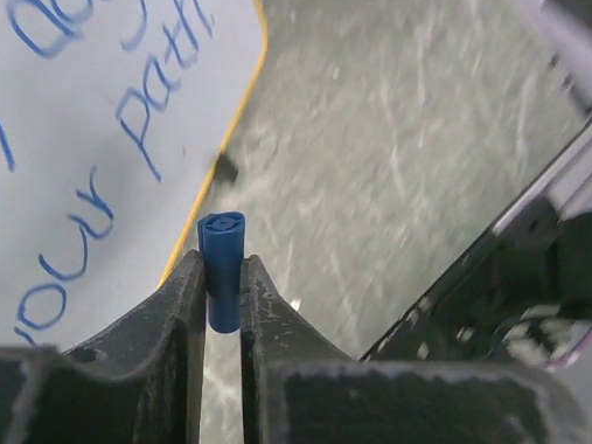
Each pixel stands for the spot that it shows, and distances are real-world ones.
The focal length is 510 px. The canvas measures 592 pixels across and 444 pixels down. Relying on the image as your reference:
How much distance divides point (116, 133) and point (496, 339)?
39.8 cm

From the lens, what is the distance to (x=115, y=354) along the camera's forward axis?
0.074 metres

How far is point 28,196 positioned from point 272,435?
0.731ft

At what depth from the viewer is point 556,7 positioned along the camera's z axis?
19.8cm

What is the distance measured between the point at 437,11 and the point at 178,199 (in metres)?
0.368

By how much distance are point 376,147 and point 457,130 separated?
0.333ft

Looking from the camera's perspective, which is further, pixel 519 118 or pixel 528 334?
pixel 519 118

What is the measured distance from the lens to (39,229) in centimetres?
23.0

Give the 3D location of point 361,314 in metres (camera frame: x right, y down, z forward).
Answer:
(0.055, 0.080, 0.447)

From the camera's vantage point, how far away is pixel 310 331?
91 mm

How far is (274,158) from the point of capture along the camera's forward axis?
1.424 ft

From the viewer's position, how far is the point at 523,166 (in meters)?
0.557

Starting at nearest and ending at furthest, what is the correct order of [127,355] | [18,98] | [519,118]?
[127,355] < [18,98] < [519,118]

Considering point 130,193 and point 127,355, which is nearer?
point 127,355

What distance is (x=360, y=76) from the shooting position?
0.486m

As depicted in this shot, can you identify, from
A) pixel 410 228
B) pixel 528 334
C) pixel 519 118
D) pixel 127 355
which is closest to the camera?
pixel 127 355

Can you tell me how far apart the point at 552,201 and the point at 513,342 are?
0.523 ft

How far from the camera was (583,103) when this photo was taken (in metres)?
0.620

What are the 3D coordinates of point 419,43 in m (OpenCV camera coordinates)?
(0.126, -0.183, 0.523)

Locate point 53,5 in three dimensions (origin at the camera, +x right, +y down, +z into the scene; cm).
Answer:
(-10.4, -9.3, 20.2)

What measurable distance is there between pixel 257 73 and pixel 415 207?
19.7 cm

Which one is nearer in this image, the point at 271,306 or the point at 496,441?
the point at 496,441

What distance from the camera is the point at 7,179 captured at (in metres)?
0.205
